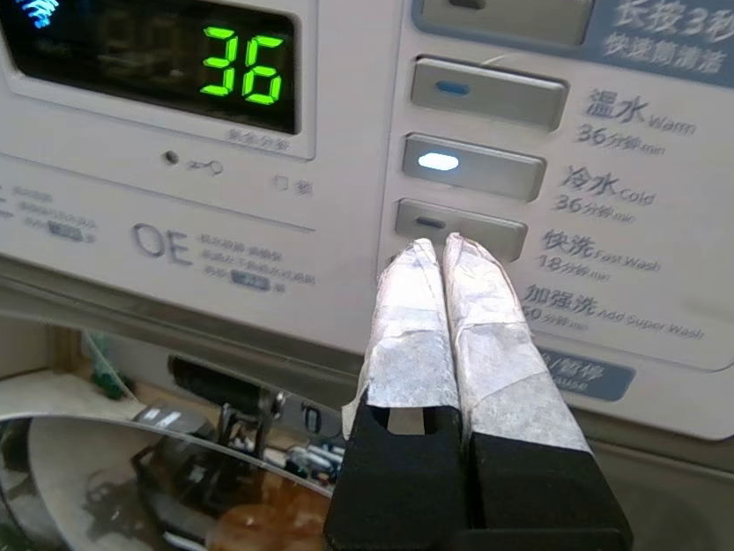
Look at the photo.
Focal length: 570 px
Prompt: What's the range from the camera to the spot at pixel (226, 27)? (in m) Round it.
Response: 0.11 m

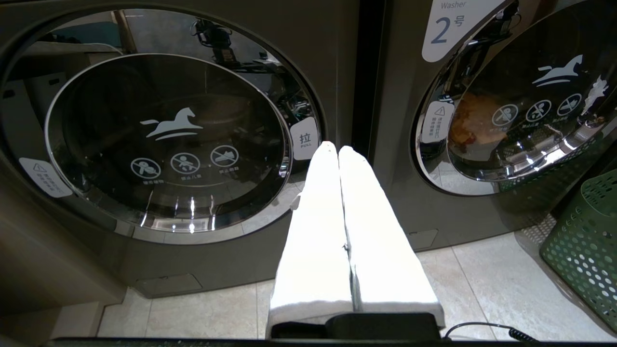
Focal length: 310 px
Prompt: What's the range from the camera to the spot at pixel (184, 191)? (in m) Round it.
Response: 0.67 m

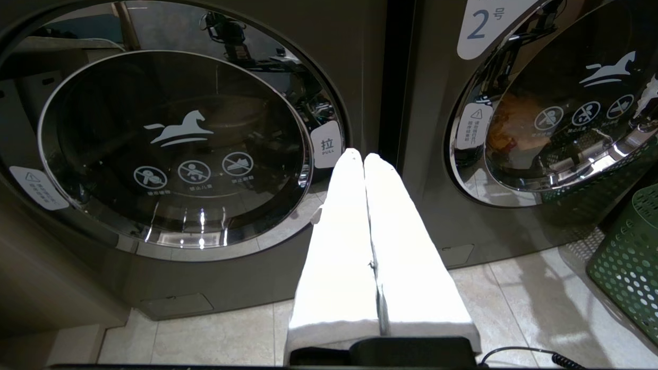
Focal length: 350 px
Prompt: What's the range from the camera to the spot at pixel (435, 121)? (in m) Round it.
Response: 0.63 m

